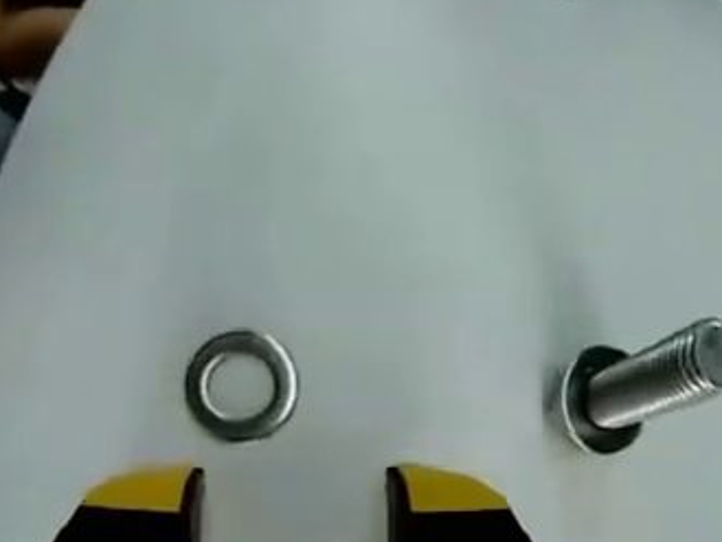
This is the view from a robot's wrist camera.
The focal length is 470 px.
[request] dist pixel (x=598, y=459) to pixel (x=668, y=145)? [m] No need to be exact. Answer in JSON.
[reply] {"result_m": 0.17}
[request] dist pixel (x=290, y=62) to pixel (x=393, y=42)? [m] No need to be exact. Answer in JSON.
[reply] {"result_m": 0.05}
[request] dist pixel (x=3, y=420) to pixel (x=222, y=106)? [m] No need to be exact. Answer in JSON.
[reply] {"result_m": 0.16}
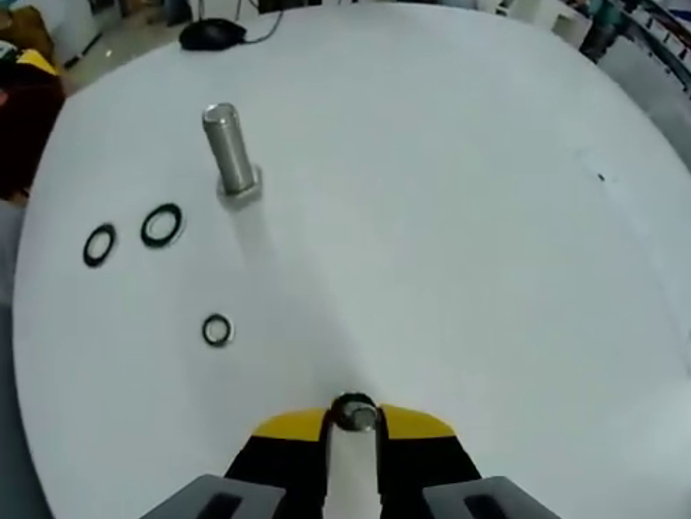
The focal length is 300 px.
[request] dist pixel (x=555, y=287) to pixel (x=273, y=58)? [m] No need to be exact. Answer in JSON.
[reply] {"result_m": 0.36}
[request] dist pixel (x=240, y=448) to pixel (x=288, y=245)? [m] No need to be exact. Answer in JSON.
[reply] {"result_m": 0.12}
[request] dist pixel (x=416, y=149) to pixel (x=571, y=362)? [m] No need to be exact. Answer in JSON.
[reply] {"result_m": 0.19}
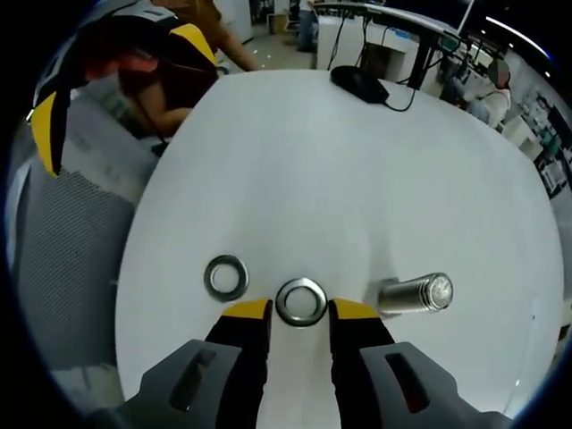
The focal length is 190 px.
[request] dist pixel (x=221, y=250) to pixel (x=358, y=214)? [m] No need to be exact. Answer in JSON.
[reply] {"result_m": 0.12}
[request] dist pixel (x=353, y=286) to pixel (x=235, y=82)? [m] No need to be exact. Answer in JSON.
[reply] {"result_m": 0.37}
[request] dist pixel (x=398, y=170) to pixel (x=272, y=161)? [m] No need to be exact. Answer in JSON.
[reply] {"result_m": 0.13}
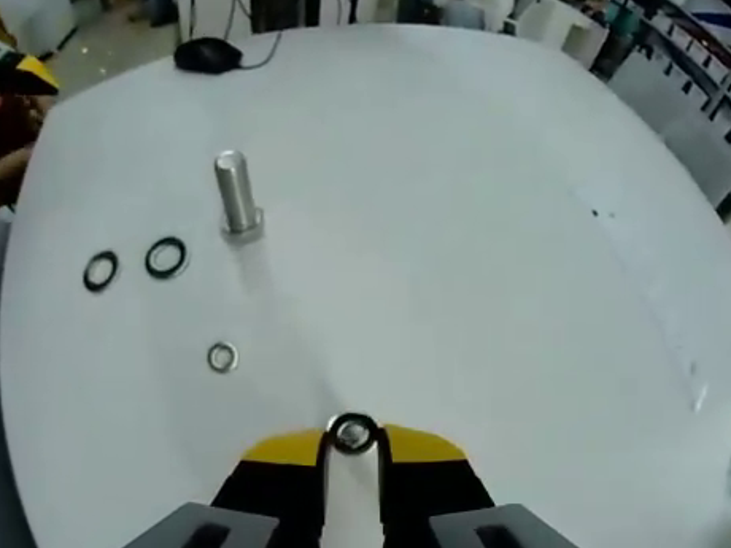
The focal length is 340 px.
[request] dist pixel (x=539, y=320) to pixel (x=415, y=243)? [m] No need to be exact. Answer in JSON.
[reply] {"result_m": 0.11}
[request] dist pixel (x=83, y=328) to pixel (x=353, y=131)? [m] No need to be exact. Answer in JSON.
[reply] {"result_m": 0.29}
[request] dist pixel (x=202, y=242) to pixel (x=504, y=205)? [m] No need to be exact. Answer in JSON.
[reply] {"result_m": 0.26}
